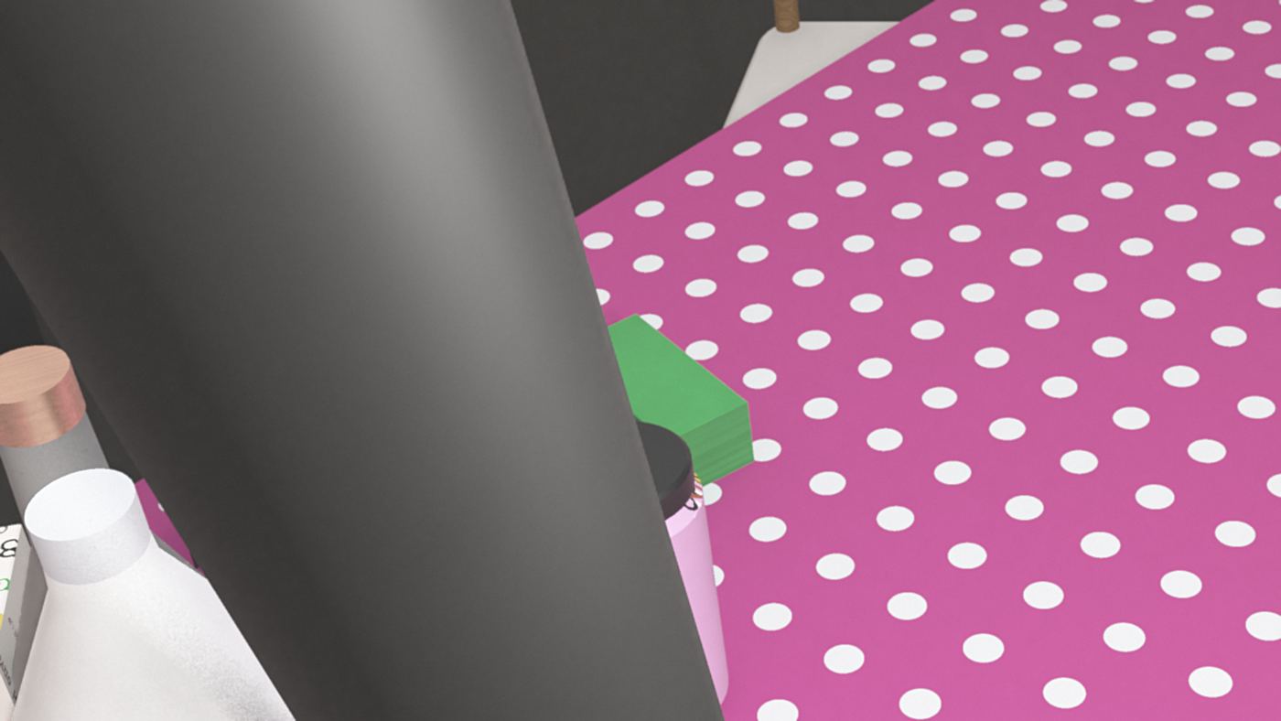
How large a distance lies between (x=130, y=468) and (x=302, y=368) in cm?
243.1

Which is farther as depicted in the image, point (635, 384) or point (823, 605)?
point (635, 384)

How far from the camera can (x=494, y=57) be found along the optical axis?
23.5cm

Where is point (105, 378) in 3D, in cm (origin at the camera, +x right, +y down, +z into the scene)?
(-6.6, 0.2, 24.8)

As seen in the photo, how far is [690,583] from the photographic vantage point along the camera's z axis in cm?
82.2

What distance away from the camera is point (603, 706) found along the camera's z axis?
315 millimetres

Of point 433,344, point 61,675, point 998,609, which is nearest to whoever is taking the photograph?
point 433,344

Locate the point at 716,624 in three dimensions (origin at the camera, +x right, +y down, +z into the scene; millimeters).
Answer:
(33, 113, 853)

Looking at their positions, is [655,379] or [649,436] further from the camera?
[655,379]

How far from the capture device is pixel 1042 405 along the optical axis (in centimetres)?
102.4

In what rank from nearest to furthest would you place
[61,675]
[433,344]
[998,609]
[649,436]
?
1. [433,344]
2. [61,675]
3. [649,436]
4. [998,609]

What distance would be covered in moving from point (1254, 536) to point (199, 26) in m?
0.81

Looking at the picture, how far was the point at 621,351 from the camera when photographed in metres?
1.04

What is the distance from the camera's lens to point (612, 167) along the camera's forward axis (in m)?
3.06

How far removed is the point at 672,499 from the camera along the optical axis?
0.80 m

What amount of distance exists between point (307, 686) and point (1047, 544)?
683 mm

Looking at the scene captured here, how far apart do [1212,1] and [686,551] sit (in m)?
0.73

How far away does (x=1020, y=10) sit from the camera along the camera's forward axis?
1382mm

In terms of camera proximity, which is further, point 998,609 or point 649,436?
point 998,609

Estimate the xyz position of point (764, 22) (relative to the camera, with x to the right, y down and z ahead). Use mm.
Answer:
(211, -575, 3393)

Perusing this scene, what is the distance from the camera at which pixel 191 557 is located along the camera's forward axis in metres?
1.00

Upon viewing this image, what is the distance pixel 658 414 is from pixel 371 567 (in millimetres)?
729

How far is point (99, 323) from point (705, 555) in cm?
60.7
